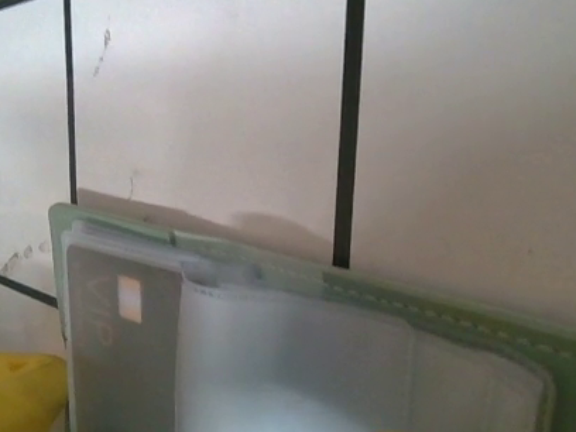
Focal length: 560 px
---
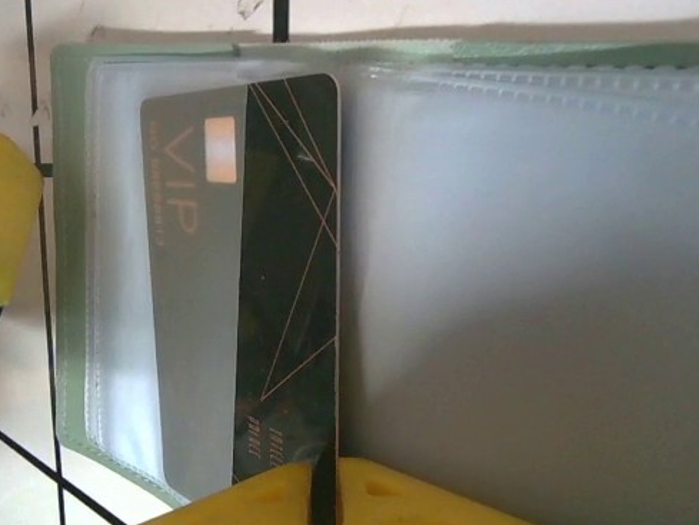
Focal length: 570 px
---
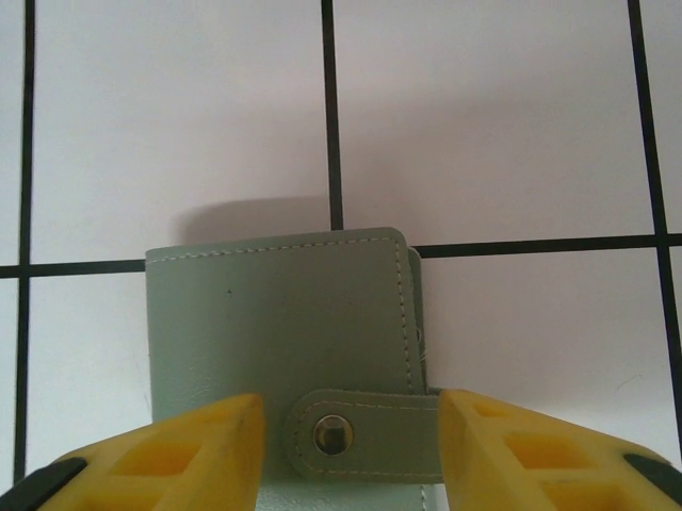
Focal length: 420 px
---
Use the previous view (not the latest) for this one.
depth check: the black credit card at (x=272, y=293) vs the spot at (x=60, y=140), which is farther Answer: spot at (x=60, y=140)
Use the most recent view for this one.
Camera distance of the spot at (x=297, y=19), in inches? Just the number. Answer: 5.4
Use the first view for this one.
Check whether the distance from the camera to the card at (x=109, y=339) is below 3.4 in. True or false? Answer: False
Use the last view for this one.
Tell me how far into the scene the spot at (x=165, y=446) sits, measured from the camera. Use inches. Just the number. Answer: 2.8
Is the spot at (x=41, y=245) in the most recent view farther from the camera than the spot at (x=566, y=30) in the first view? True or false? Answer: True
